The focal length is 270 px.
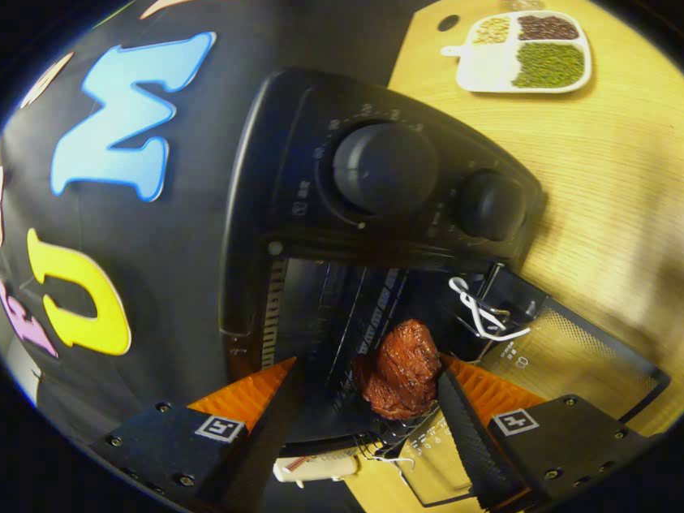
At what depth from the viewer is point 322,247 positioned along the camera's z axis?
0.315 feet

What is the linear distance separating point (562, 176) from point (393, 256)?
5.81 inches

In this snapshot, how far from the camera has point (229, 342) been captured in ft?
0.326

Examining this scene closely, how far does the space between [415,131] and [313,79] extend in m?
0.038

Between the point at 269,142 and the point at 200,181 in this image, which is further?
the point at 200,181

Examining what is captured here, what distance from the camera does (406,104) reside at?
7.8 cm

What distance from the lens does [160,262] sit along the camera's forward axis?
0.372 m

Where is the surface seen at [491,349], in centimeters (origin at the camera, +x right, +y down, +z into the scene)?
(8.8, 6.4, 12.8)

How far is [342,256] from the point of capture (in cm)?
10.1

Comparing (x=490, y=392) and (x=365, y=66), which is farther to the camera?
(x=365, y=66)

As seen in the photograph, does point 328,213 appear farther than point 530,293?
No

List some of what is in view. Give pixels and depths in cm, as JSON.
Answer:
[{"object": "electric oven", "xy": [374, 198], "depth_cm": 7.5}, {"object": "food", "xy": [401, 369], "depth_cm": 12.9}]

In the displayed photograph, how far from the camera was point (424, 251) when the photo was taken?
0.113 meters

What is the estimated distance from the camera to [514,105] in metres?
0.151

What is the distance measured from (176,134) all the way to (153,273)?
0.884 feet

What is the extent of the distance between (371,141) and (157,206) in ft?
1.357

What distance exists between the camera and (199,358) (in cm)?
45.8

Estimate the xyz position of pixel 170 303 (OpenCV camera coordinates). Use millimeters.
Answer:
(-326, 102, 406)
